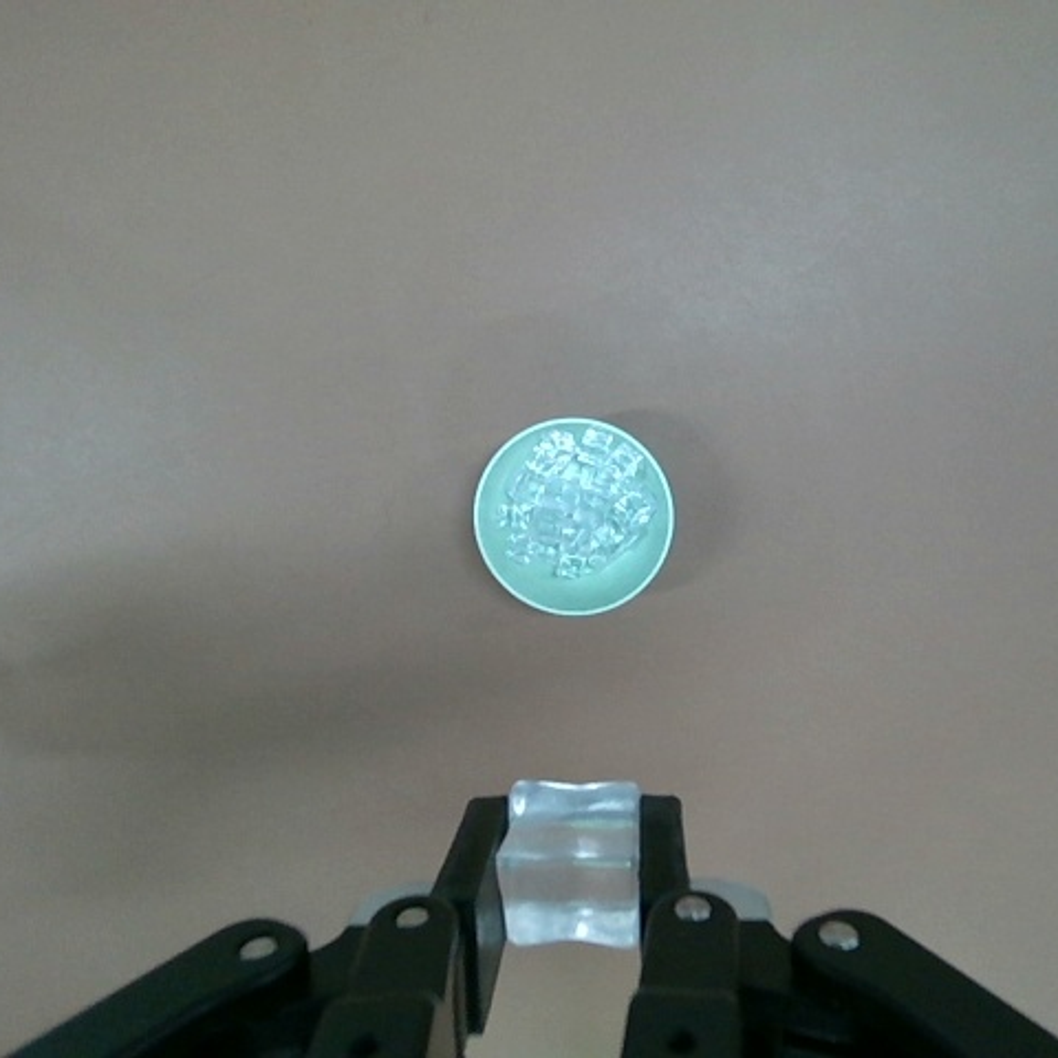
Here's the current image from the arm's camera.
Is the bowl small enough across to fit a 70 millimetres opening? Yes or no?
no

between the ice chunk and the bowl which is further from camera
the bowl

